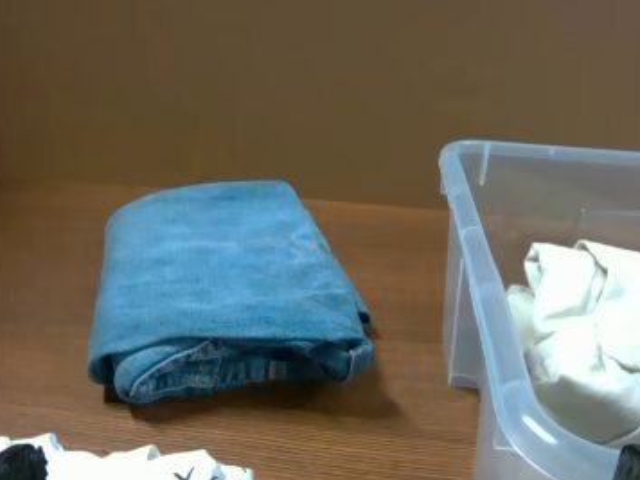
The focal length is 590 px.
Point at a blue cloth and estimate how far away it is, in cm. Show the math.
Pixel: (231, 304)
Opposite edges: (97, 302), (344, 274)
Span in pixels = sqrt((344 - 97)**2 + (302 - 274)**2) = 249 px
Actual span ~ 16.4 cm
Depth = focal length * actual span / span in pixels = 590 * 16.4 / 249 = 38.9 cm
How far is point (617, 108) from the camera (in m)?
0.547
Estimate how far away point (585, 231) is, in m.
0.392
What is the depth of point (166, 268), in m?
0.397
